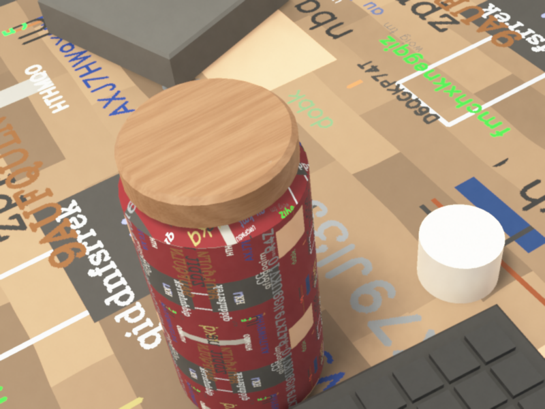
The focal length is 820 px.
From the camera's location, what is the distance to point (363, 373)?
36.6cm

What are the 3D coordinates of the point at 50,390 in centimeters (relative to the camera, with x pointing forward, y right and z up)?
(39.0, -10.6, -8.8)

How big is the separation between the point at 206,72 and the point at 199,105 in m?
0.258

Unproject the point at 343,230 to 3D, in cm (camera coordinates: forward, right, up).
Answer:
(44.1, 3.8, -1.4)

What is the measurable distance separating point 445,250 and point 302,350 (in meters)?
0.094

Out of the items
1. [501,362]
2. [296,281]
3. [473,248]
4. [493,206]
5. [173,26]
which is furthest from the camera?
[173,26]

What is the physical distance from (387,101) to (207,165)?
0.259 meters

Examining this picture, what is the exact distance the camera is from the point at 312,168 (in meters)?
0.476

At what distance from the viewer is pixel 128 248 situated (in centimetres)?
44.7

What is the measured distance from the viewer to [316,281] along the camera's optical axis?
33.5cm

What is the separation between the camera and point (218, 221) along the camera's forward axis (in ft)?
0.884

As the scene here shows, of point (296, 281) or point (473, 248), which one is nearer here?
point (296, 281)

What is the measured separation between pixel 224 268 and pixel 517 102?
0.283 meters

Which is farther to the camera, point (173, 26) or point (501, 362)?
point (173, 26)

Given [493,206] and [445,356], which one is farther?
[493,206]

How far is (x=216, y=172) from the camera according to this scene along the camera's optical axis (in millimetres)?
269

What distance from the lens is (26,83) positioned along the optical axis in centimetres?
55.5

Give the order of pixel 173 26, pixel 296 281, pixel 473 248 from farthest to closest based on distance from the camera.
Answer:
pixel 173 26, pixel 473 248, pixel 296 281

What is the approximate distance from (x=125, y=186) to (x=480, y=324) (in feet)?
0.610

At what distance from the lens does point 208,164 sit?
27.2cm

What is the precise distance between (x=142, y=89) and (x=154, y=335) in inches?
7.66

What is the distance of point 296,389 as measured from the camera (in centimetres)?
35.7

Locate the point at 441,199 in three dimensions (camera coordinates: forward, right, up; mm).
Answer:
(450, 92, 3)
